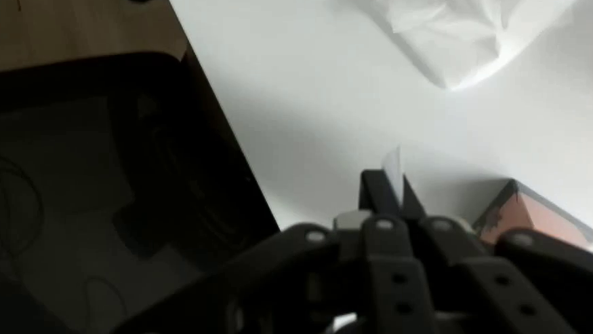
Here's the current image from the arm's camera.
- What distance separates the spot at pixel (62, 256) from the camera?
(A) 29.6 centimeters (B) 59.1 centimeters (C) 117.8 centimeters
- B
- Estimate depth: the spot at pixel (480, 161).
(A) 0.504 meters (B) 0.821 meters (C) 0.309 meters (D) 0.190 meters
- A
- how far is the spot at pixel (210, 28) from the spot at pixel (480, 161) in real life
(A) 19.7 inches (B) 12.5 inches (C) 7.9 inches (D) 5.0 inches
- B
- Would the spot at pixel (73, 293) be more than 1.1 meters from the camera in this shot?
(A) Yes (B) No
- B
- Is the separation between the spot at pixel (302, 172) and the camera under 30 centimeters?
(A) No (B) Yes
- A
